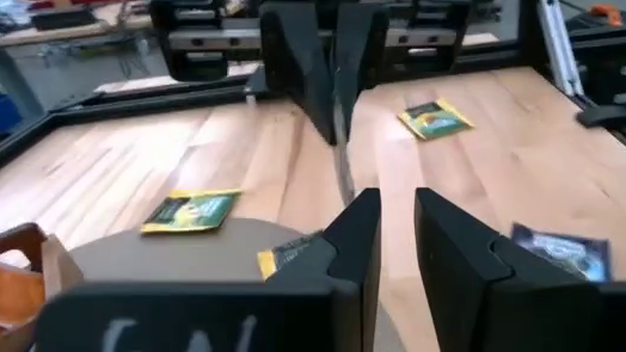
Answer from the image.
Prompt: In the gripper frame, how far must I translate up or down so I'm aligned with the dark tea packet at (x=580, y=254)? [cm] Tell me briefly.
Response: 10.6 centimetres down in the tool frame.

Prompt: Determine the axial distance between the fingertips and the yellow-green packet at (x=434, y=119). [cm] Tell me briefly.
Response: 33.9 centimetres forward.

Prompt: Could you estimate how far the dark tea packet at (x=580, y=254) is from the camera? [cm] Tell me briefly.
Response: About 26.0 centimetres.

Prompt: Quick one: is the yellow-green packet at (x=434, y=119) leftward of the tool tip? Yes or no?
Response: no

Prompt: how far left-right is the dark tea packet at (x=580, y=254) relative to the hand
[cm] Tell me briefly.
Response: That's 13.6 centimetres right.

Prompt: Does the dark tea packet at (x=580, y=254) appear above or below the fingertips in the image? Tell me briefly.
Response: In the image, the dark tea packet at (x=580, y=254) is below the fingertips.

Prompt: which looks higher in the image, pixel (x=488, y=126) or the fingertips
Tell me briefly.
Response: Pixel (x=488, y=126) is higher in the image.

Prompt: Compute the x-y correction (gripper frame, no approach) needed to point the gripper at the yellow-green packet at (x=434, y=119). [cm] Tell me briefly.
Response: It's 7.1 centimetres right and 7.7 centimetres down.

